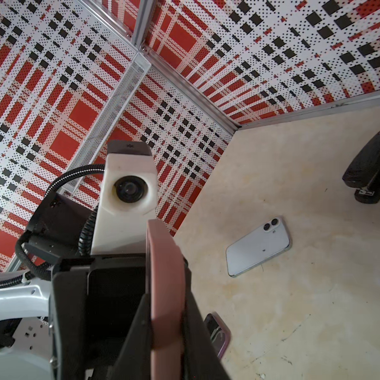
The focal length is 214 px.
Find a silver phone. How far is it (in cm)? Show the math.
Pixel: (259, 244)
Edge pixels: (226, 263), (287, 230)
Span in the image = sqrt((287 - 226)^2 + (263 - 230)^2) = 69 px
Actual span: about 14.5 cm
Distance = focal length * actual span / span in the image = 214 * 14.5 / 69 = 45.0 cm
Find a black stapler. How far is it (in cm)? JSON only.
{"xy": [378, 163], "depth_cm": 29.2}
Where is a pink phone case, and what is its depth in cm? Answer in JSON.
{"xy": [165, 280], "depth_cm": 7.8}
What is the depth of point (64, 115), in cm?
70.0
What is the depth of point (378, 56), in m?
0.38
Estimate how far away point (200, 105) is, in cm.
80.2
